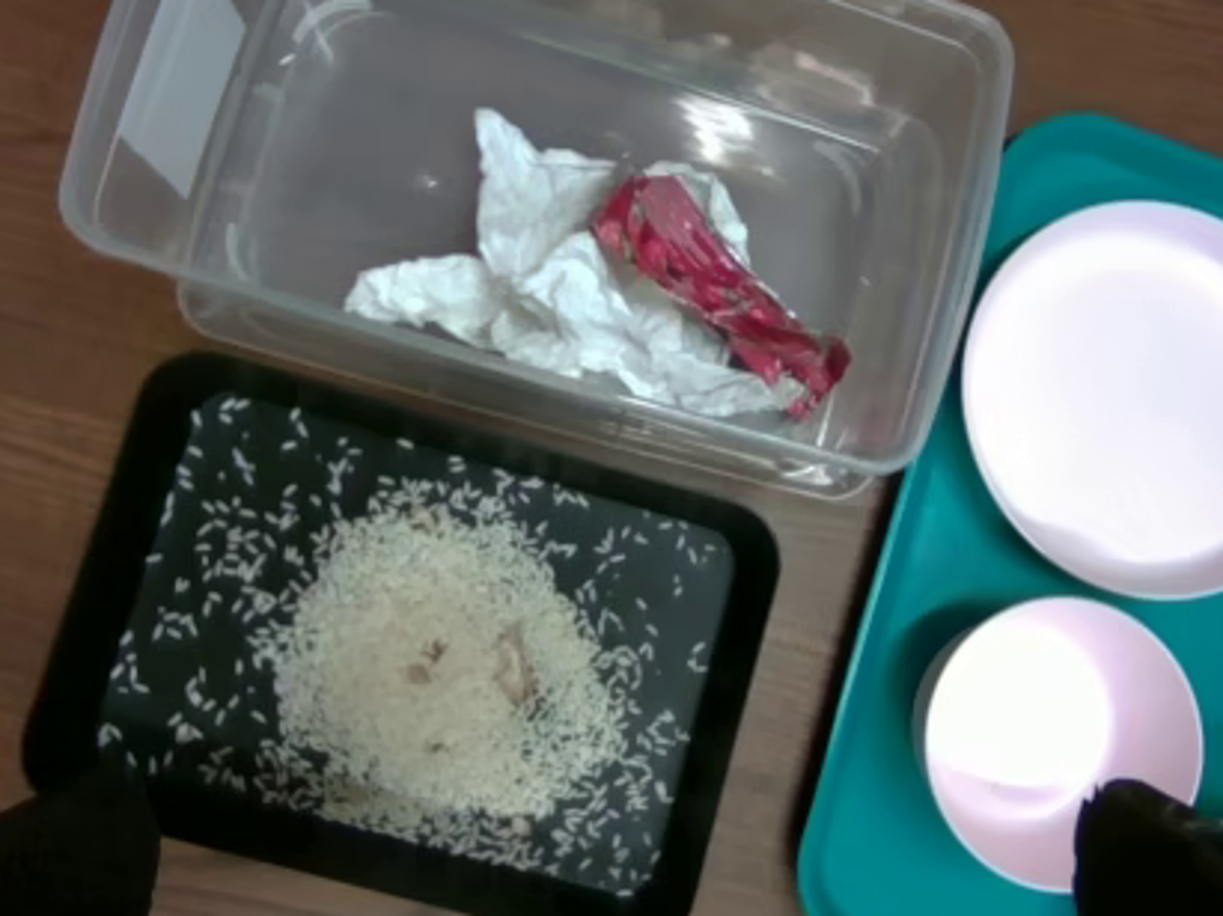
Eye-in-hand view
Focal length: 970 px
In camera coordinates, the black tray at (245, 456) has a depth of 42 cm.
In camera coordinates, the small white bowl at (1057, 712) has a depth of 45 cm.
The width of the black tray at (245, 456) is 20 cm.
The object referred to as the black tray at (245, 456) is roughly 29 cm long.
